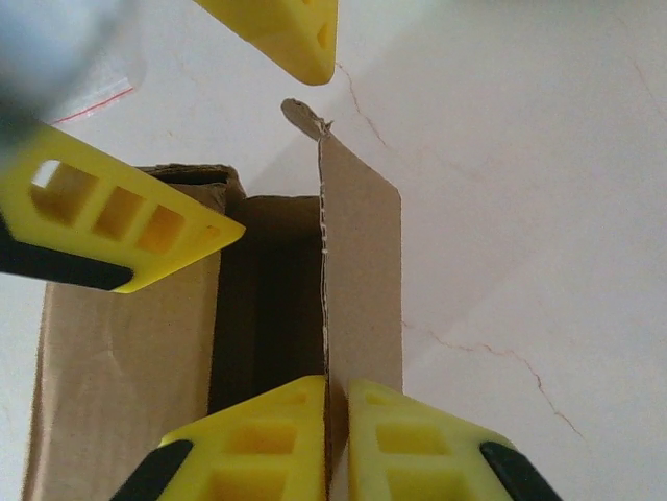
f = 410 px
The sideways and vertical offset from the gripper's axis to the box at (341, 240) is 0.1 centimetres right and 3.0 centimetres up.
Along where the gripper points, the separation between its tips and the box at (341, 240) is 2.0 centimetres.
